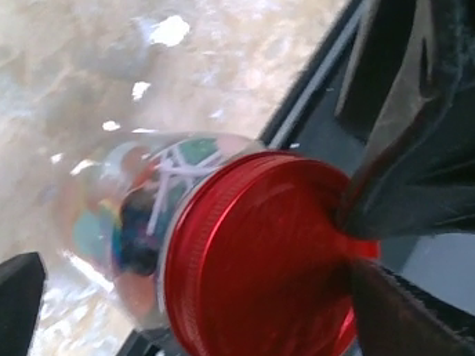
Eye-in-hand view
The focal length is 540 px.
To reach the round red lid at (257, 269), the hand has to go right.
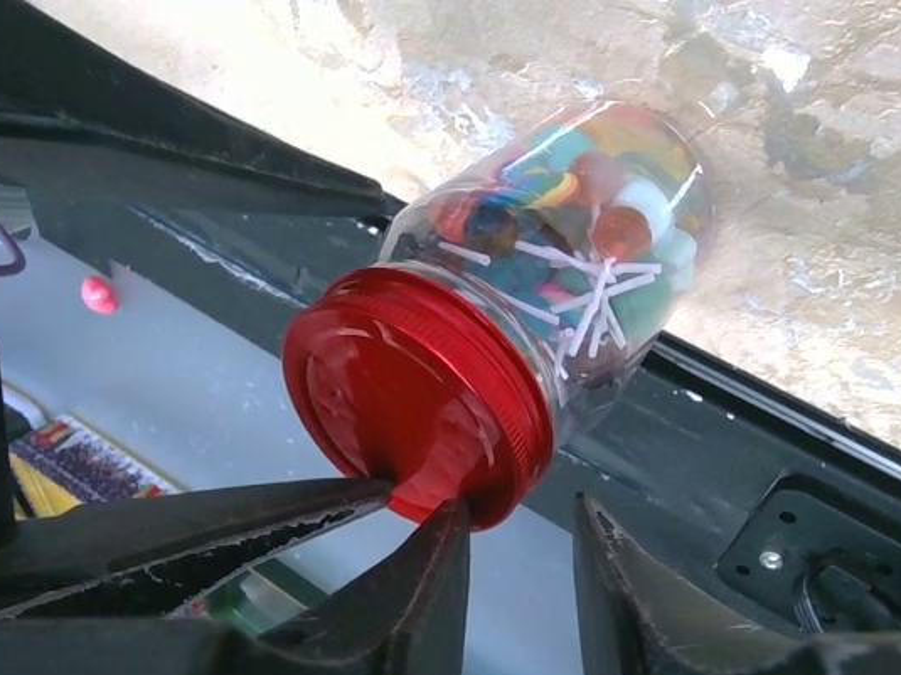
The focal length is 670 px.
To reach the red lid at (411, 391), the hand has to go left.
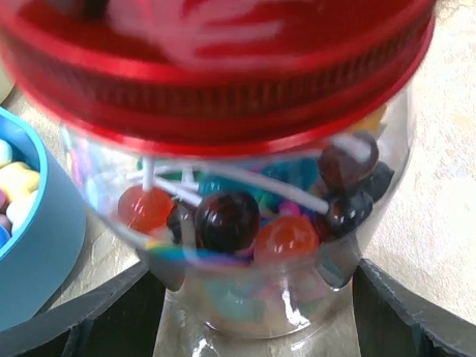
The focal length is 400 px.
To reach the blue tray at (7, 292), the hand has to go left.
